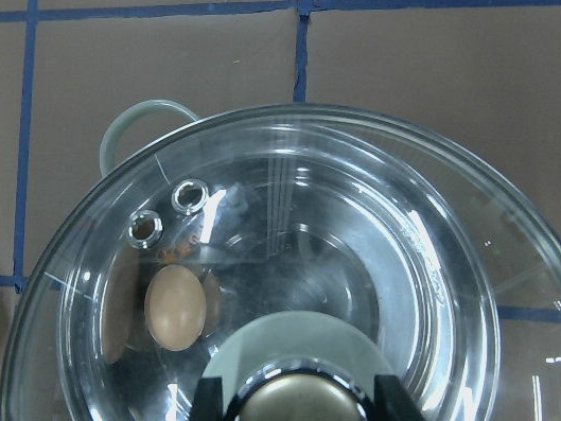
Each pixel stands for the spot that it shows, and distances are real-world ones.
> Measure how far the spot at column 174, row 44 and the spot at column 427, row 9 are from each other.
0.207m
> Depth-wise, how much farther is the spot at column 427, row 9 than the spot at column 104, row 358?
0.140m
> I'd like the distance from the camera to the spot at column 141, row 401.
0.257m
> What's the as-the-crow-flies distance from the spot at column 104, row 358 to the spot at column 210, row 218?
0.092m
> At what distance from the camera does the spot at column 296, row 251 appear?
0.297m
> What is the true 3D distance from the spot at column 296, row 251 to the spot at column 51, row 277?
0.138m
